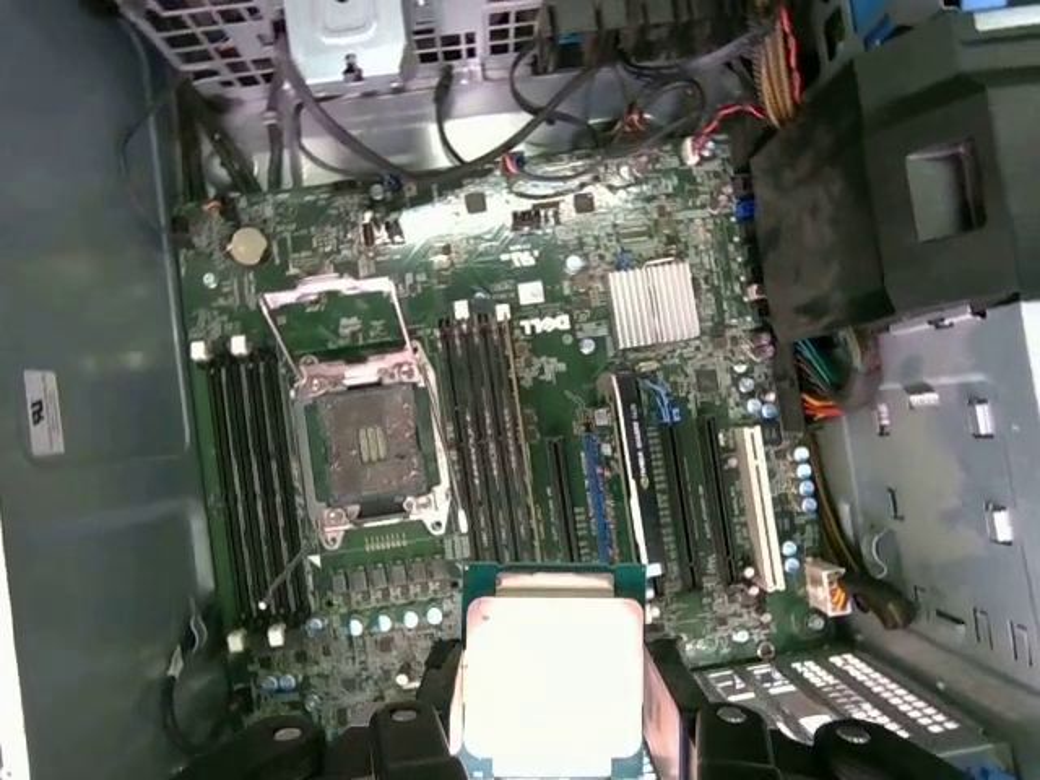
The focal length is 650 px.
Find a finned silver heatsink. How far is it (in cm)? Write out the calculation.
Location: (652, 296)
Edges: (613, 310), (694, 299)
Span in the image = sqrt((694 - 613)**2 + (310 - 299)**2) = 82 px
Actual span ~ 4.3 cm
Distance = focal length * actual span / span in the image = 650 * 4.3 / 82 = 34.1 cm
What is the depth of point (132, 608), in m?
0.268
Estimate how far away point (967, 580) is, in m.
0.250
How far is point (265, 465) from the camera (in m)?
0.338
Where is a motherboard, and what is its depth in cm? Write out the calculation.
Location: (489, 369)
Edges: (203, 475), (776, 398)
Span in the image = sqrt((776 - 203)**2 + (475 - 398)**2) = 578 px
Actual span ~ 30.5 cm
Distance = focal length * actual span / span in the image = 650 * 30.5 / 578 = 34.3 cm
